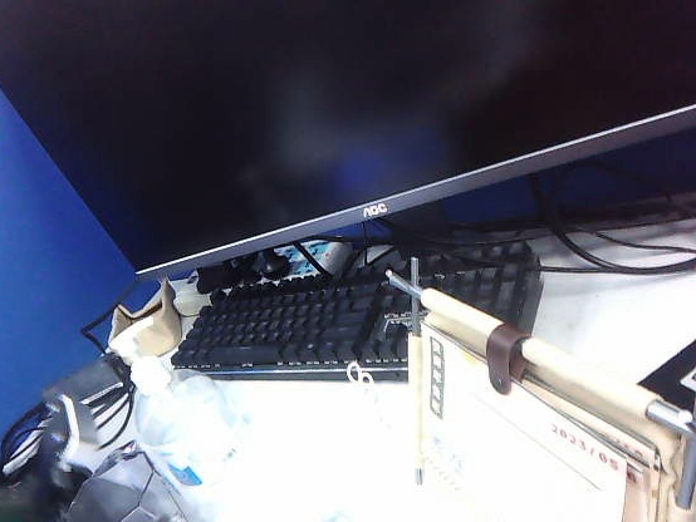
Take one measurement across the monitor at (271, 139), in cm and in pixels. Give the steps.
Actual span ≈ 55.2 cm
Edge pixels: (38, 139), (647, 139)
Span in the image = 647 - 38 = 609 px
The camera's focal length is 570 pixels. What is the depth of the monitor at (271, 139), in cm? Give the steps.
Depth = focal length * actual span / span in the image = 570 * 55.2 / 609 = 51.7 cm
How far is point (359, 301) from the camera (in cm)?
59.5
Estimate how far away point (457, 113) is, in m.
0.456
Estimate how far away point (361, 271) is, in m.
0.636
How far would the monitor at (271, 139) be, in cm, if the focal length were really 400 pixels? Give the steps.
Depth = focal length * actual span / span in the image = 400 * 55.2 / 609 = 36.3 cm
